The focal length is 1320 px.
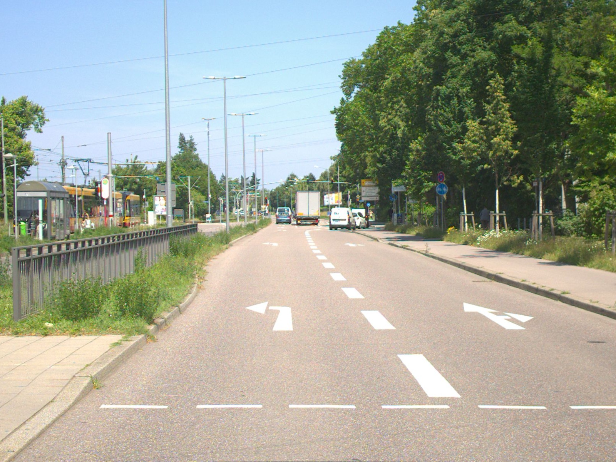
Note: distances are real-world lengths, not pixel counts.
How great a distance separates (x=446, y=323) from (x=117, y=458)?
397 inches

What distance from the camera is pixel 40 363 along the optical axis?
1199 centimetres

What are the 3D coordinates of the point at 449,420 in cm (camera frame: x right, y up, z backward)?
(101, -135, -948)

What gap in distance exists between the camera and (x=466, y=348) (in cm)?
1436

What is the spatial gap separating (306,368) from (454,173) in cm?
5699

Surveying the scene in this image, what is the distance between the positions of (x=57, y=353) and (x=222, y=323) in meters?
4.84

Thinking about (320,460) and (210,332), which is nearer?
(320,460)

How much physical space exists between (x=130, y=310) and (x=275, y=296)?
23.5ft

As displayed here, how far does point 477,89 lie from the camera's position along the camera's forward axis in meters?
58.6

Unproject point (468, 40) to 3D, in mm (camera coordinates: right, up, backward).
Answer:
(7292, 8580, -59783)

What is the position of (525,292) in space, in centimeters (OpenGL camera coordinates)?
(408, -113, -2473)

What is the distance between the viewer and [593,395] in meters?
10.7

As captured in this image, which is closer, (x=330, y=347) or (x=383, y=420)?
(x=383, y=420)

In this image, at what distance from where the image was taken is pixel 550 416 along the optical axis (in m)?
9.72

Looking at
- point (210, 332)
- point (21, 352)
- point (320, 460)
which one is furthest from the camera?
point (210, 332)

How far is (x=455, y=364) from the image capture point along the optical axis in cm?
1282

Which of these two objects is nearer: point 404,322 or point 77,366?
point 77,366

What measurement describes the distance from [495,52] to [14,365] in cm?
4893

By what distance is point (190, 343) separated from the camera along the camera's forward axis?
1474cm

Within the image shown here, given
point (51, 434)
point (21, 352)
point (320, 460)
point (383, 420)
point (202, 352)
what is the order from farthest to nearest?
point (202, 352) → point (21, 352) → point (383, 420) → point (51, 434) → point (320, 460)

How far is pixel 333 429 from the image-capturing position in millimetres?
9029

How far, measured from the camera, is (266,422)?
30.8 ft

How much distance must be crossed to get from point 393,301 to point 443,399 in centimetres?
1128
